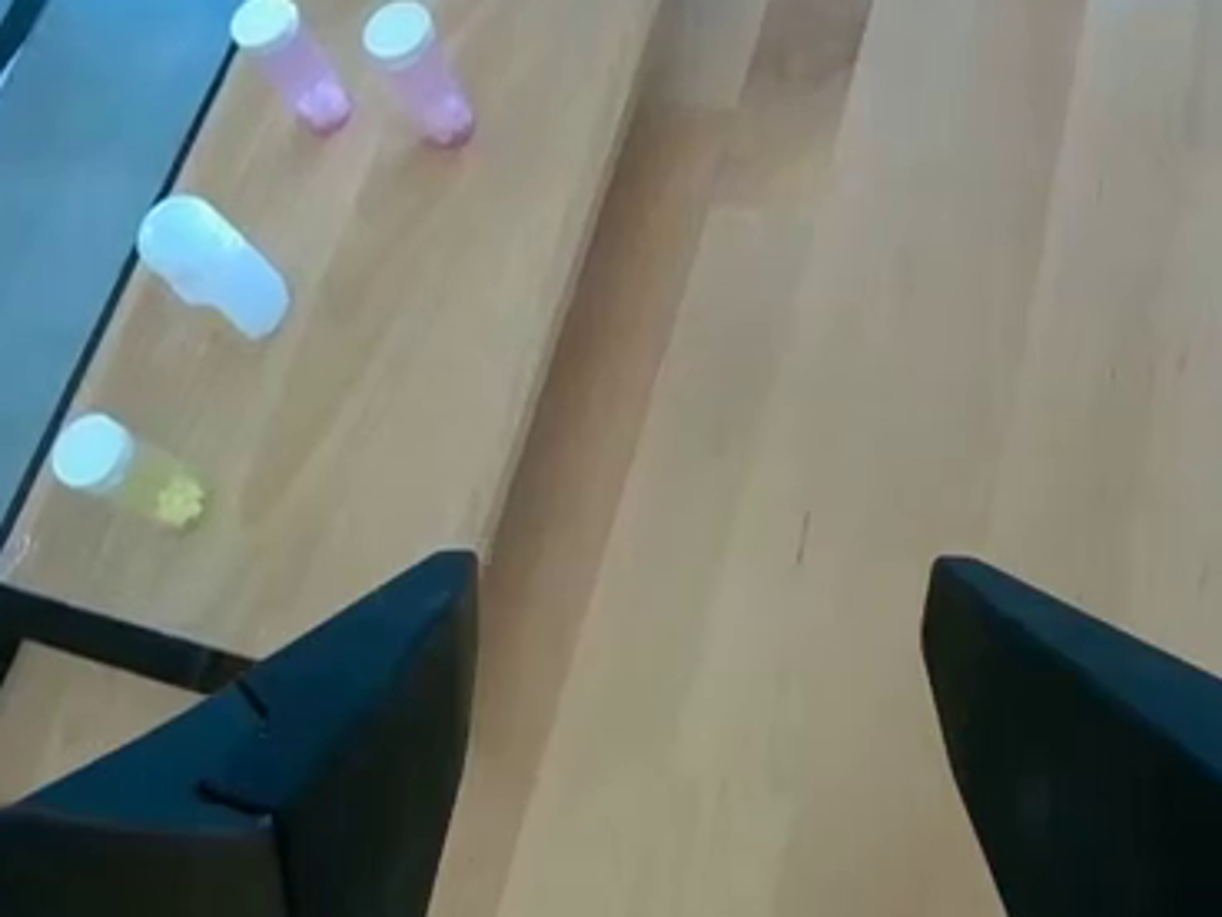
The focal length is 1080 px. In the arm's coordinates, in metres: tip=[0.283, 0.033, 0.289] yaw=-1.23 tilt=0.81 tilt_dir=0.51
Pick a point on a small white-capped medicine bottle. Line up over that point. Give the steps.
Small white-capped medicine bottle: pixel (403, 48)
Going straight down, the gripper lands at: (788, 845)
Offset right in the image ≈ -0.119 m
Offset up in the image ≈ 0.269 m
Image right, in the arm's axes = (cos(yaw), sin(yaw)) = (cos(-1.23), sin(-1.23)) = (0.334, -0.942)
Image up, in the arm's axes = (-sin(yaw), cos(yaw)) = (0.942, 0.334)
Move = offset right * image right + offset up * image up = -0.119 * (0.334, -0.942) + 0.269 * (0.942, 0.334) = (0.214, 0.202) m
Target = tip + move = (0.283, 0.033) + (0.214, 0.202) = (0.497, 0.235) m
Distance to move = sqrt(0.214^2 + 0.202^2) = 0.294 m
Lined up before the move (within 0.02 m)? 0.294 >= 0.02, so no
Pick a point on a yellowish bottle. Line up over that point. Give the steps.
Yellowish bottle: pixel (114, 466)
Going straight down, the gripper lands at: (788, 845)
Offset right in the image ≈ -0.217 m
Offset up in the image ≈ 0.116 m
Image right, in the arm's axes = (cos(yaw), sin(yaw)) = (cos(-1.23), sin(-1.23)) = (0.334, -0.942)
Image up, in the arm's axes = (-sin(yaw), cos(yaw)) = (0.942, 0.334)
Move = offset right * image right + offset up * image up = -0.217 * (0.334, -0.942) + 0.116 * (0.942, 0.334) = (0.037, 0.243) m
Target = tip + move = (0.283, 0.033) + (0.037, 0.243) = (0.320, 0.276) m
Distance to move = sqrt(0.037^2 + 0.243^2) = 0.246 m
Lined up before the move (within 0.02 m)? 0.246 >= 0.02, so no
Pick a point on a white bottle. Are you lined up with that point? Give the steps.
White bottle: pixel (204, 257)
Going straight down, the gripper lands at: (788, 845)
Offset right in the image ≈ -0.197 m
Offset up in the image ≈ 0.198 m
Image right, in the arm's axes = (cos(yaw), sin(yaw)) = (cos(-1.23), sin(-1.23)) = (0.334, -0.942)
Image up, in the arm's axes = (-sin(yaw), cos(yaw)) = (0.942, 0.334)
Move = offset right * image right + offset up * image up = -0.197 * (0.334, -0.942) + 0.198 * (0.942, 0.334) = (0.121, 0.252) m
Target = tip + move = (0.283, 0.033) + (0.121, 0.252) = (0.404, 0.285) m
Distance to move = sqrt(0.121^2 + 0.252^2) = 0.280 m
Lined up (within 0.02 m)? 0.280 >= 0.02, so no
